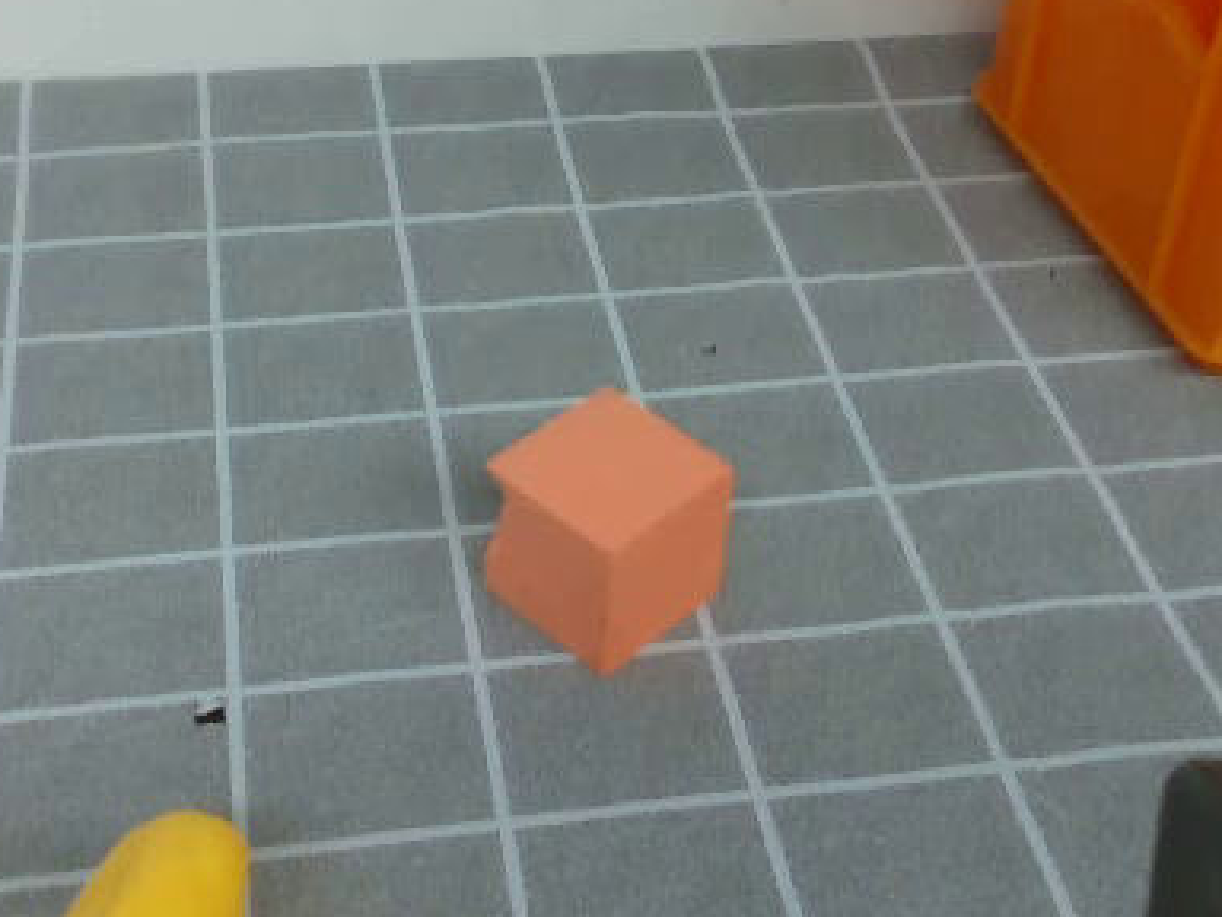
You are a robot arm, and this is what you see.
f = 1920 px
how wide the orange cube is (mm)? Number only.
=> 56
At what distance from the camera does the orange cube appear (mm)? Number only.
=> 371
